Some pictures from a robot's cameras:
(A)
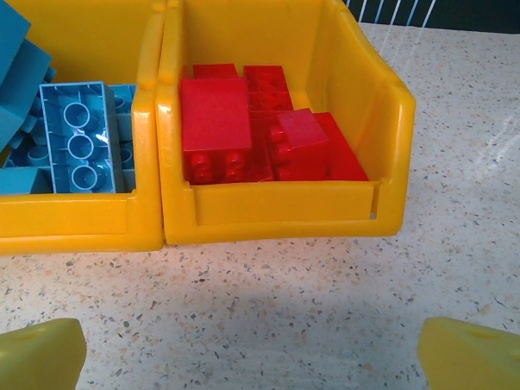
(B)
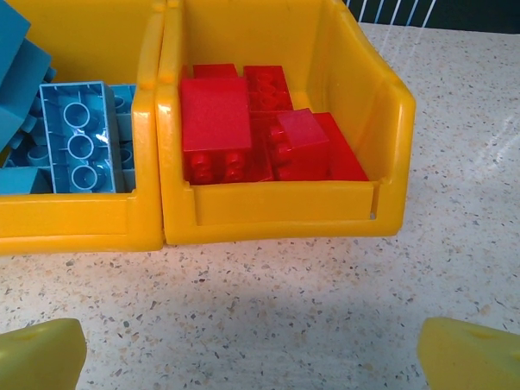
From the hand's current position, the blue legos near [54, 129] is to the left.
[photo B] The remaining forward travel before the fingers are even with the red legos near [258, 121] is 4.9 inches.
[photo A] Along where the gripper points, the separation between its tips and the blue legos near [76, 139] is 4.3 inches.
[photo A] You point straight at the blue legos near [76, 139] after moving 3.6 inches to the left and 1.1 inches up.
